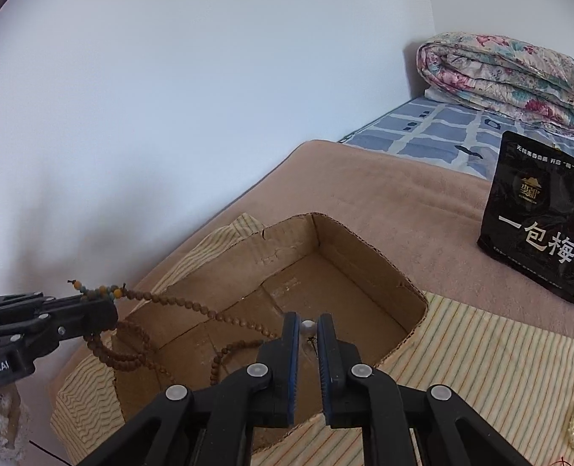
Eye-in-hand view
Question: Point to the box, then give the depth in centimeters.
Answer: <369, 254>, 22.3 centimetres

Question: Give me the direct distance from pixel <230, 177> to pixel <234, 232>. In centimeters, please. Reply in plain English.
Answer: Straight-line distance, pixel <230, 177> to pixel <234, 232>: 13.2 centimetres.

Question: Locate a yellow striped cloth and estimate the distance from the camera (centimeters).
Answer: <492, 360>, 16.1 centimetres

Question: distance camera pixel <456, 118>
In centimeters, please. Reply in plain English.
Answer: The distance between the lens and pixel <456, 118> is 63.4 centimetres.

